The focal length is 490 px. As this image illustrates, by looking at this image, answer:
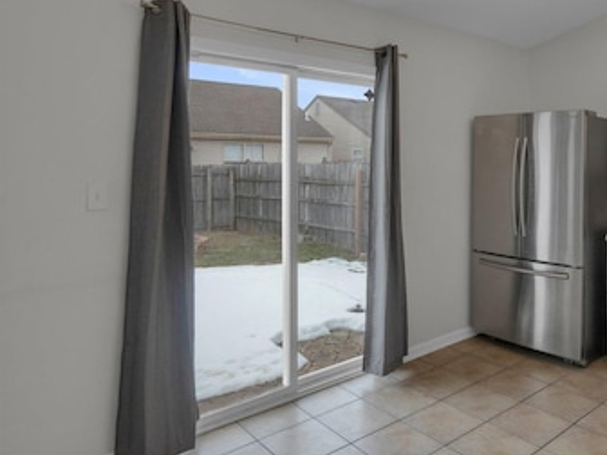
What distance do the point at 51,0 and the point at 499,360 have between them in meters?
3.55

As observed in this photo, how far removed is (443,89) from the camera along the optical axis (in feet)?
12.1

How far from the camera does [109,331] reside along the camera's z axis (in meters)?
2.71

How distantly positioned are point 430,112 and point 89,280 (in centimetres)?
247

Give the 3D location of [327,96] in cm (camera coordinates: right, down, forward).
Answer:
(18, -90, 332)

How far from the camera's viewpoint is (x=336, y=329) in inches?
146

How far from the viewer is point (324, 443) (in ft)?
9.30

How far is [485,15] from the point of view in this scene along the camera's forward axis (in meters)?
3.49

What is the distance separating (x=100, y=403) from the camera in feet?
9.00

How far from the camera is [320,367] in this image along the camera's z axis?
11.7ft

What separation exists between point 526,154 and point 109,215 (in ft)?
9.07

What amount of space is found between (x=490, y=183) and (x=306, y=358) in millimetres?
1907

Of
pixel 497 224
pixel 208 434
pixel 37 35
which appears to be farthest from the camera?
pixel 497 224

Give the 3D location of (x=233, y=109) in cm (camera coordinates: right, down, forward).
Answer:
(-39, -72, 301)

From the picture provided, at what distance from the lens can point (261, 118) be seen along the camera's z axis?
10.1ft

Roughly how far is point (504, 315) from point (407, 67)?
6.85 feet

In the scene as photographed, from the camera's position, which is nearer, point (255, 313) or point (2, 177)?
point (2, 177)

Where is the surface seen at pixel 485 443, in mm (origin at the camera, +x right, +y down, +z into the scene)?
(977, 1121, 2660)

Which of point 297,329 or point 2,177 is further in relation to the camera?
point 297,329

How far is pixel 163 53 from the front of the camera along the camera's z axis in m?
2.49

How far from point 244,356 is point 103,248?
110 cm

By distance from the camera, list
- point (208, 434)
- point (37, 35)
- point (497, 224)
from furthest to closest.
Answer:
point (497, 224), point (208, 434), point (37, 35)
